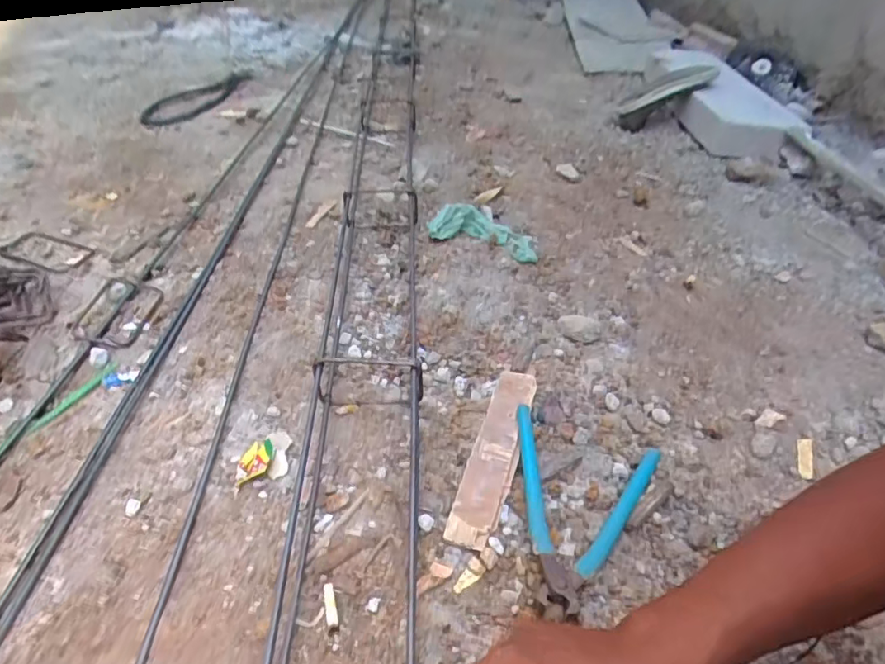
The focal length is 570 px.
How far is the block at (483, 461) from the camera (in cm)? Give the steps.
Edge pixels: (524, 373), (463, 547)
Real size ≈ 19.7 cm
Size in the image = sqrt((524 - 463)^2 + (547 - 373)^2) = 184 px
Distance = focal length * real size / size in the image = 570 * 19.7 / 184 = 61.0 cm
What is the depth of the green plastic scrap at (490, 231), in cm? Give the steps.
Edge pixels: (427, 225), (537, 254)
Real size ≈ 18.7 cm
Size in the image = sqrt((537 - 427)^2 + (254 - 225)^2) = 114 px
Distance = focal length * real size / size in the image = 570 * 18.7 / 114 = 93.5 cm
